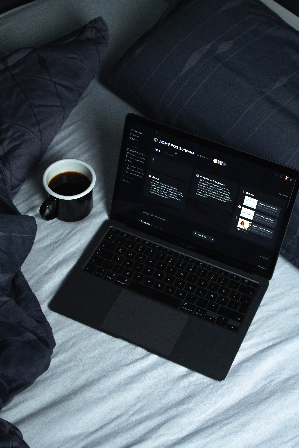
Operator: What would the laptop keyboard measure tip to tip in m? Number only.
Robot: 0.267
Operator: I'm curious how wide the black coffee mug is. Answer in m. Number only.
Robot: 0.083
Operator: Let me know the depth of the laptop trackpad. Answer in m. Number only.
Robot: 1.034
Operator: Along its longest axis, how long is the laptop trackpad in m? Number only.
Robot: 0.117
Operator: Estimate how far from the lens the spacebar is. Answer in m. Number only.
Robot: 1.058
